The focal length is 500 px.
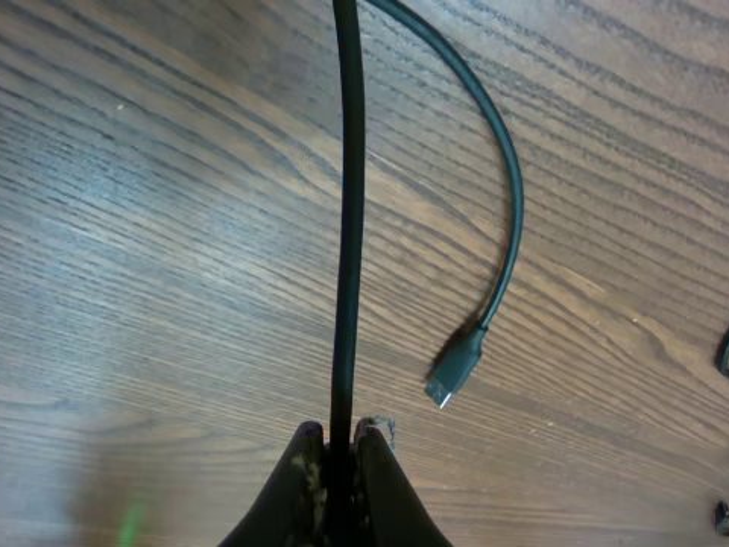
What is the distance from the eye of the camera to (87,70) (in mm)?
127

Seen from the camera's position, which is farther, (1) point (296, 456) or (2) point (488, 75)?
(2) point (488, 75)

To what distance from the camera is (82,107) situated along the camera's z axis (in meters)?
0.132

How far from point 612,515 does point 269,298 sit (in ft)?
1.256

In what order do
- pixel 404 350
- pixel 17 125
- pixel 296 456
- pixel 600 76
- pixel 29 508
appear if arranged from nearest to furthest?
pixel 296 456 < pixel 17 125 < pixel 600 76 < pixel 404 350 < pixel 29 508

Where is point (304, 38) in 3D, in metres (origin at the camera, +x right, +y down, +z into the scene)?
(-0.016, -0.063, 0.131)

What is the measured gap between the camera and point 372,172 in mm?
161

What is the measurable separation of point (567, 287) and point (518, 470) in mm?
166

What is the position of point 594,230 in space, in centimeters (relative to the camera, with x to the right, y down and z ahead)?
(8.9, -1.7, 19.4)

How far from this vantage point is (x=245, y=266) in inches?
6.99

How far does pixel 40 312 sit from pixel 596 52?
0.674 ft

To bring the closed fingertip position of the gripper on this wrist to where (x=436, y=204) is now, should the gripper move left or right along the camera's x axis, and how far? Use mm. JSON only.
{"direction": "right", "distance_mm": 29}

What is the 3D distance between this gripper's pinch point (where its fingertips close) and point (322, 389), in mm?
141

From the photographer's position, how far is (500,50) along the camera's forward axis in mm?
142

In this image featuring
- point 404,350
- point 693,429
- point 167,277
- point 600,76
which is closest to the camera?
point 600,76

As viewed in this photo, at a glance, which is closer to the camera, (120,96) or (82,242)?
(120,96)

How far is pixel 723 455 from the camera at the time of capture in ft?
1.194

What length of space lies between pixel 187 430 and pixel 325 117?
0.171 metres

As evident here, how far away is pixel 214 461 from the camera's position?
0.260 metres

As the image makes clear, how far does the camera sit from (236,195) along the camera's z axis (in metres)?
0.158

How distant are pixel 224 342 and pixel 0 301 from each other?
80 mm

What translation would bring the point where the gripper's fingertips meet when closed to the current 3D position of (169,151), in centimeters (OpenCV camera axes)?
(-5.4, -7.0, 5.0)

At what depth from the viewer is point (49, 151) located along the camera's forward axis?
0.138m

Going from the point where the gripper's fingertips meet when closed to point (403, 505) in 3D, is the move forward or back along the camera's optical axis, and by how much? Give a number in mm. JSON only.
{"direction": "back", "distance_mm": 32}

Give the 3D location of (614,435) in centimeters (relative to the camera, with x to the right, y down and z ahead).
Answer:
(15.7, 10.2, 31.4)

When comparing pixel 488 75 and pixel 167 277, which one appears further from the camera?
pixel 167 277

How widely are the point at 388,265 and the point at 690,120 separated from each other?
0.114 metres
